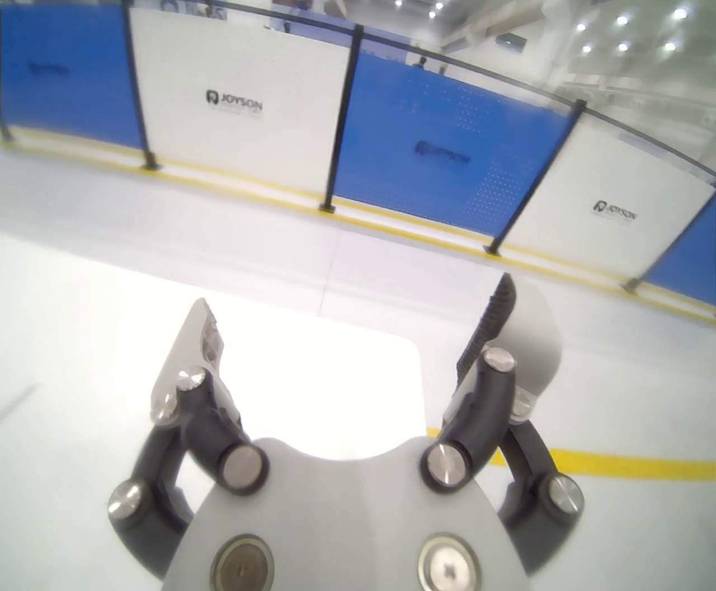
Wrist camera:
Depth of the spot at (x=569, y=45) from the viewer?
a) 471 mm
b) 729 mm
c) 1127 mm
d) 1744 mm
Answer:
d) 1744 mm
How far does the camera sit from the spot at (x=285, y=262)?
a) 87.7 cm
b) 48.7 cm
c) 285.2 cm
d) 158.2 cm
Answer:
d) 158.2 cm
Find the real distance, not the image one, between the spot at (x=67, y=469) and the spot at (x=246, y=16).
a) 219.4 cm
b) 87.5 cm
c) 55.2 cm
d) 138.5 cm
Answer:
a) 219.4 cm
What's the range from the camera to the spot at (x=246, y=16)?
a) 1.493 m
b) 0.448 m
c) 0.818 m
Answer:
a) 1.493 m
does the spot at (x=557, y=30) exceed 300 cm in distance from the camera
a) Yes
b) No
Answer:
b) No
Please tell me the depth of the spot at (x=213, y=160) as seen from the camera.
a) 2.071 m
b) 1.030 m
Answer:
a) 2.071 m
